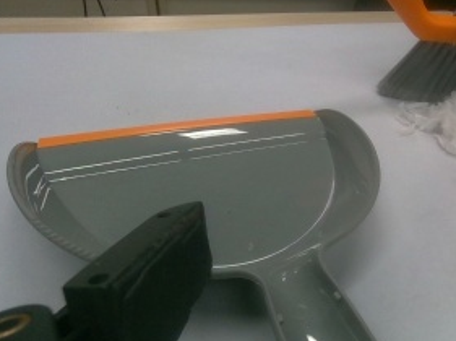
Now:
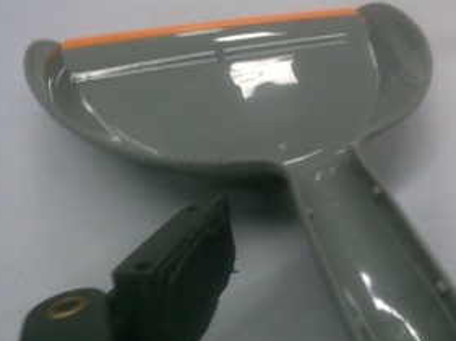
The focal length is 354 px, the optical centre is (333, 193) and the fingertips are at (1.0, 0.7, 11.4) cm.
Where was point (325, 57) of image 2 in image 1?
[286, 156]
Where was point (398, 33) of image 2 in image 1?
[351, 135]
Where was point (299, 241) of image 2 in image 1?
[267, 337]
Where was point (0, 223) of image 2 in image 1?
out of view
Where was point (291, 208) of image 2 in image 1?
[260, 305]
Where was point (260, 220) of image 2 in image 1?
[230, 316]
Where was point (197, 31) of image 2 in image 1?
[166, 131]
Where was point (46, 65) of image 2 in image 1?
[22, 164]
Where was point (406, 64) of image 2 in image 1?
[359, 165]
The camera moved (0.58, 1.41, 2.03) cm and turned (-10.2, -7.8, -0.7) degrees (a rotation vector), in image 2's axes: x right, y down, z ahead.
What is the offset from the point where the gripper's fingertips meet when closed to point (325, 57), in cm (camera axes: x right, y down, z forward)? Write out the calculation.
Same point in image 1: (286, 156)
Lens distortion: small
With the camera's turn undone = (286, 156) rotated by (10.2, 7.8, 0.7) degrees = (335, 91)
Parallax in y = 91 - 57 = 34 px
Pixels from centre = 91 - 193 = -102 px
Depth = (focal length · move down - pixels from centre · move ahead) / parallax = (354 · 1.41 - (-102) · 2.03) / 34 = (499.14 - (-207.06)) / 34 = 706.2 / 34 = 20.8 cm
Right of the camera = (x - centre x) · depth / focal length = (325 - 333) · 20.8 / 354 = -0.5 cm
Down from the camera = (y - centre y) · depth / focal length = (57 - 193) · 20.8 / 354 = -8.0 cm
Offset = (right, down, depth) - fingertips = (-0.5, -8.0, 20.8) - (1.0, 0.7, 11.4) = (-1.5, -8.7, 9.4) cm
Would the fingertips close on that exact spot? no
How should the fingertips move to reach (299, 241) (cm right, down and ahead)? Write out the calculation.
Same point in image 1: (267, 337)
Lens distortion: small
With the camera's turn undone = (267, 337) rotated by (10.2, 7.8, 0.7) degrees = (317, 266)
Parallax in y = 266 - 241 = 25 px
Pixels from centre = 266 - 193 = 73 px
Depth = (focal length · move down - pixels from centre · move ahead) / parallax = (354 · 1.41 - 73 · 2.03) / 25 = (499.14 - 148.19) / 25 = 350.95 / 25 = 14.0 cm
Right of the camera = (x - centre x) · depth / focal length = (299 - 333) · 14.0 / 354 = -1.3 cm
Down from the camera = (y - centre y) · depth / focal length = (241 - 193) · 14.0 / 354 = 1.9 cm
Offset = (right, down, depth) - fingertips = (-1.3, 1.9, 14.0) - (1.0, 0.7, 11.4) = (-2.3, 1.2, 2.6) cm
Would the fingertips close on that exact spot? no
